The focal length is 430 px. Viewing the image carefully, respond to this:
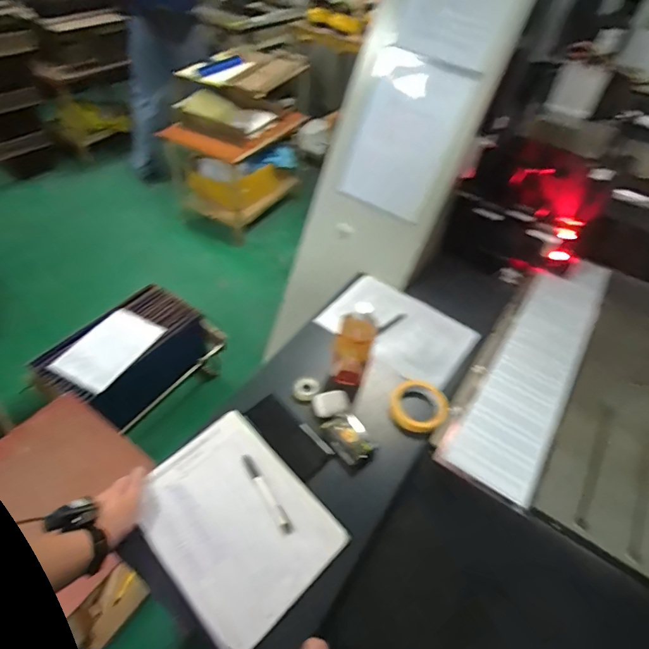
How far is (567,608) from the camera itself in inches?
22.04

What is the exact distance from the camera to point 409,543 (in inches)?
25.04

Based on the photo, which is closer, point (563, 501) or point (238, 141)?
point (563, 501)

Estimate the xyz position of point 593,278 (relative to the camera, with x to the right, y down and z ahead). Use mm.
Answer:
(664, -113, 1051)

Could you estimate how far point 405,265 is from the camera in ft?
3.22

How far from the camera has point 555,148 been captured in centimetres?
94.9

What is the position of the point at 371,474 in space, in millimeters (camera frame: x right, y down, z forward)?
(78, 247, 701)

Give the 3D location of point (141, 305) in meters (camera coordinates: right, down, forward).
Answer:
(-0.679, -0.071, 1.578)

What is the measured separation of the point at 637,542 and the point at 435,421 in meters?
0.34

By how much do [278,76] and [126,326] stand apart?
4.659 feet

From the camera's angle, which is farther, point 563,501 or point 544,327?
point 544,327

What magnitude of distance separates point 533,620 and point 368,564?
0.736 feet

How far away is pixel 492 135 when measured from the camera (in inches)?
34.15

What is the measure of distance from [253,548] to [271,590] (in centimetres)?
5.8

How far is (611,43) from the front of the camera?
85.4cm

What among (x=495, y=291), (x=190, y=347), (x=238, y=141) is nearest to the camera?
(x=495, y=291)

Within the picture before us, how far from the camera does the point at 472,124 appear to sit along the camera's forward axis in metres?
0.85

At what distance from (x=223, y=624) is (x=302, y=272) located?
30.82 inches

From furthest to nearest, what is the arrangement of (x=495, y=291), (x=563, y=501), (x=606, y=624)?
(x=495, y=291) → (x=563, y=501) → (x=606, y=624)

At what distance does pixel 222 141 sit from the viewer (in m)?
2.17

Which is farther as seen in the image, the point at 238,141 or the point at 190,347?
the point at 238,141

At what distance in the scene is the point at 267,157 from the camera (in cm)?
233.9

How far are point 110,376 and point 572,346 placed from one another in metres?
1.32
